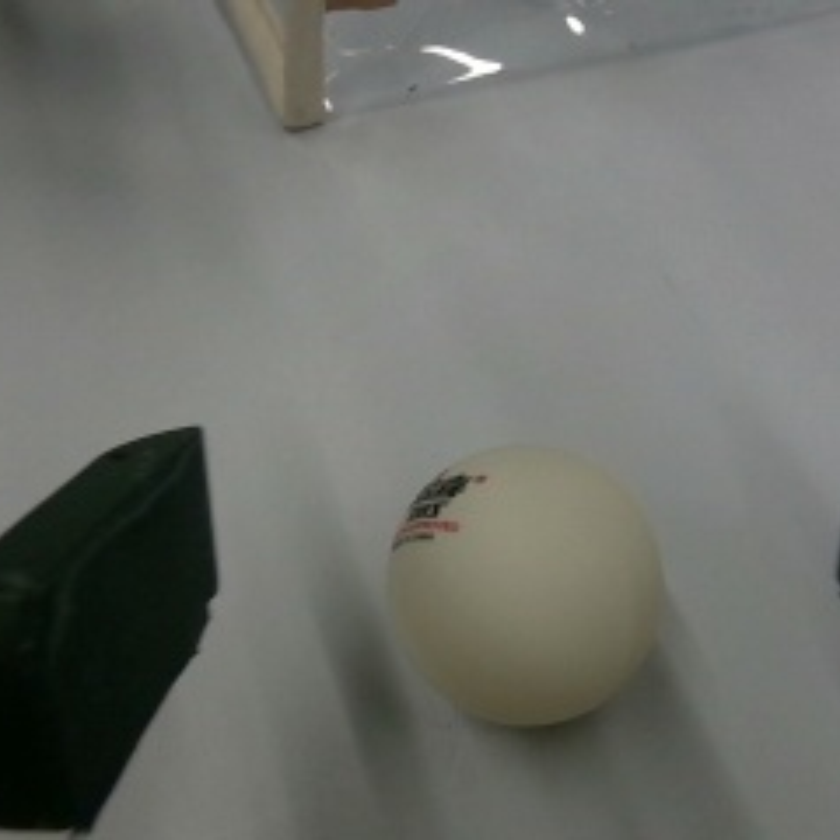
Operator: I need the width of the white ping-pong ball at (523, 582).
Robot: about 0.038 m
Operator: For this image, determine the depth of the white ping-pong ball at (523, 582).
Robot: about 0.095 m
